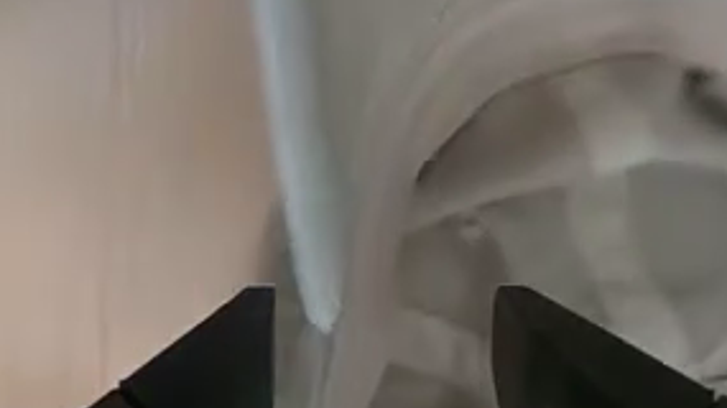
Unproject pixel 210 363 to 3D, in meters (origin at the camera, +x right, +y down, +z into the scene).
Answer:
(-0.015, 0.015, 0.079)

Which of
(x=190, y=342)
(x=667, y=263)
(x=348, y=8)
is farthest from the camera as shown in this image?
(x=667, y=263)

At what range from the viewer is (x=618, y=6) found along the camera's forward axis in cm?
19.9

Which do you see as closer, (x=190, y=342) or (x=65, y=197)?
(x=190, y=342)

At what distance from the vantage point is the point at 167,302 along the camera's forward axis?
0.697ft

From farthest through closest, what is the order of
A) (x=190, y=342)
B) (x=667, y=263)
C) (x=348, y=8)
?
(x=667, y=263) → (x=348, y=8) → (x=190, y=342)

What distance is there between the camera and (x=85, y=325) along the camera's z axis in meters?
0.21

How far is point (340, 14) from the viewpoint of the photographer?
184 mm

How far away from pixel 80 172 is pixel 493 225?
102 millimetres

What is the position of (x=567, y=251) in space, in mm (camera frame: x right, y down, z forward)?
(49, 11, 206)

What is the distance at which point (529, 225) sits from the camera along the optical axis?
0.20 metres

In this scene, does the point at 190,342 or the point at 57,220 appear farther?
the point at 57,220

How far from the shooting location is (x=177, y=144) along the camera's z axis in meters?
0.20

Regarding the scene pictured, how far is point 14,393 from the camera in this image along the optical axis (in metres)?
0.21

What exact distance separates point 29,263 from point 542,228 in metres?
0.13

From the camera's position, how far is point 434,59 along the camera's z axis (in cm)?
19.3

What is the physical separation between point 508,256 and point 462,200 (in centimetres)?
1.8

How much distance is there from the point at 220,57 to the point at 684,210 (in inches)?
4.68

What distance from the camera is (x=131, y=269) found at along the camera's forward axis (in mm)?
208

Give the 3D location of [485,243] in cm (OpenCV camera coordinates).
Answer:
(2.9, 0.9, 20.3)

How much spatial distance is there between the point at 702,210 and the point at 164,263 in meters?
0.13

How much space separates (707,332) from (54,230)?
165 millimetres

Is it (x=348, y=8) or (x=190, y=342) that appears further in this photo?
(x=348, y=8)
